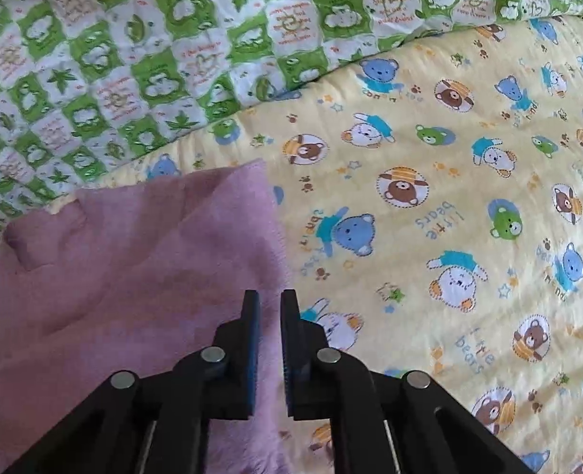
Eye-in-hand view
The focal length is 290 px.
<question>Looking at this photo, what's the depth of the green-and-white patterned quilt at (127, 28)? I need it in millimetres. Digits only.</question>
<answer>142</answer>
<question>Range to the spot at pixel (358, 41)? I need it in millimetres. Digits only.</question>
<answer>177</answer>
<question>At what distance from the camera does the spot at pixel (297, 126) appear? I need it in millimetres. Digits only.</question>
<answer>204</answer>
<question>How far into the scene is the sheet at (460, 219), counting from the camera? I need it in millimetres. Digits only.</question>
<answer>150</answer>
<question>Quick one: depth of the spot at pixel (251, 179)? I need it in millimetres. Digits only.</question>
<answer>160</answer>
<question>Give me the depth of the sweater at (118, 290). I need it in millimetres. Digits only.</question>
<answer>174</answer>
